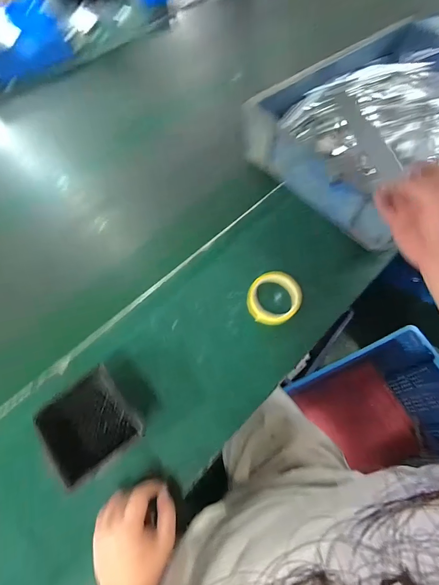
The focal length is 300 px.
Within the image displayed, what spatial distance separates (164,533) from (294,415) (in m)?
0.328

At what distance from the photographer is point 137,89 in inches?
46.16

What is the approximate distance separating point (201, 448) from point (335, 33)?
2.338 meters

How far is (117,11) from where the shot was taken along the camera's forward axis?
1108 mm

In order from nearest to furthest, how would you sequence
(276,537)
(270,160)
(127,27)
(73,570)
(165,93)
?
(276,537) < (73,570) < (270,160) < (127,27) < (165,93)

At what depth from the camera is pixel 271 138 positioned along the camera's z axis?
28.68 inches

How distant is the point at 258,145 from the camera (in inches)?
29.70

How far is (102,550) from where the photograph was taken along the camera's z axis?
366 millimetres

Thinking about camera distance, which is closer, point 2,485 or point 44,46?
point 2,485

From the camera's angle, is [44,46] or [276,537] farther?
[44,46]

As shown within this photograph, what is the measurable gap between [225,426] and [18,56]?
1.181 metres

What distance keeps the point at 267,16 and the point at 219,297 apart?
5.476ft

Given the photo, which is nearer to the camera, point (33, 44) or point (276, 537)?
point (276, 537)

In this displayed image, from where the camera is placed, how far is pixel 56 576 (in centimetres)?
41.8

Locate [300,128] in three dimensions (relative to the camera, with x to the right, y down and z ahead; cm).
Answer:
(18.4, -37.3, 67.6)

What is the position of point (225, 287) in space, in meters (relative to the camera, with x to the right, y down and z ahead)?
(0.012, -0.010, 0.580)

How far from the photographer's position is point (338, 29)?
1.791m

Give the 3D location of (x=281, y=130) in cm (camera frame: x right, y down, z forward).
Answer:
(14.8, -38.9, 71.3)

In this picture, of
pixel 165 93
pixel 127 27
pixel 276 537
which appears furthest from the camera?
pixel 165 93

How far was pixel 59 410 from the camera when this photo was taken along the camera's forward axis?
417mm

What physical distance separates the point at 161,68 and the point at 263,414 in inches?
51.51

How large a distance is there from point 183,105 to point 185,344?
122.4cm

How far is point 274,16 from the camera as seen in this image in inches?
57.80
